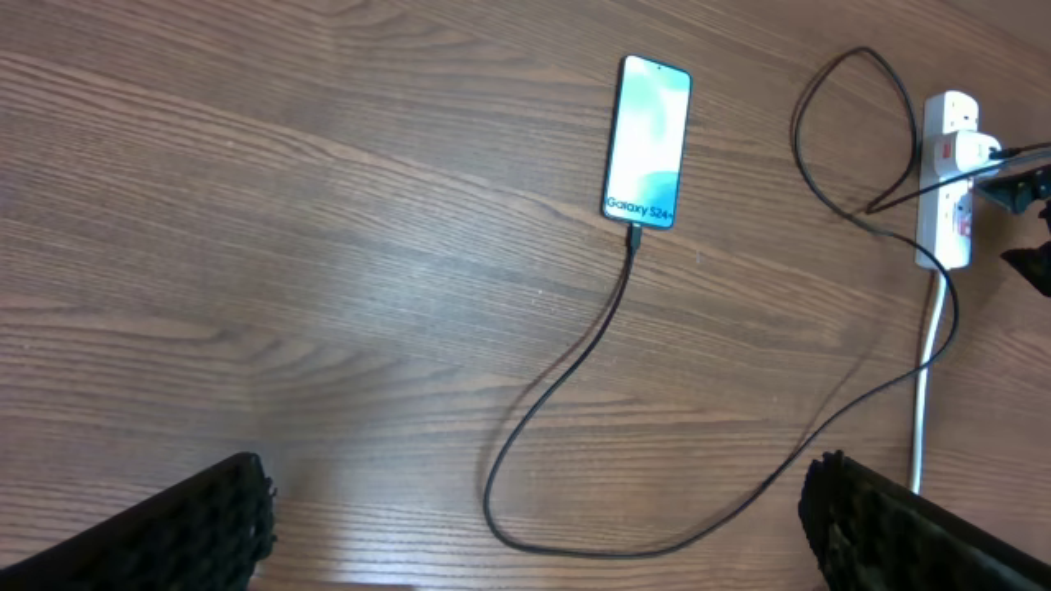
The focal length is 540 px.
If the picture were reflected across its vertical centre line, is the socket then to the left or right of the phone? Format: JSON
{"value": "left"}

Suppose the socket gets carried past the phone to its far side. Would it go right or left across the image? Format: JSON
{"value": "left"}

